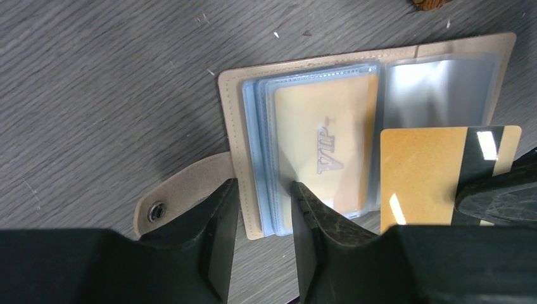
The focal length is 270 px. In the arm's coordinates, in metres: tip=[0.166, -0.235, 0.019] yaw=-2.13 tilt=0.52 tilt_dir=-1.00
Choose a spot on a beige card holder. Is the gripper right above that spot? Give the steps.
Beige card holder: pixel (496, 44)
Spot straight below the gripper: (261, 184)
Error right in the image ≈ 0.140 m
Error up in the image ≈ 0.072 m
Image right, in the arm's axes = (cos(yaw), sin(yaw)) = (cos(-2.13), sin(-2.13)) = (-0.531, -0.848)
Image up, in the arm's axes = (-sin(yaw), cos(yaw)) = (0.848, -0.531)
Move = error right × image right + error up × image up = 0.140 × (-0.531, -0.848) + 0.072 × (0.848, -0.531) = (-0.013, -0.157) m
New position = tip + move = (0.166, -0.235) + (-0.013, -0.157) = (0.153, -0.392) m
Distance to move = √((-0.013)² + (-0.157)²) = 0.158 m
Lined up (within 0.02 m)? 0.158 ≥ 0.02, so no
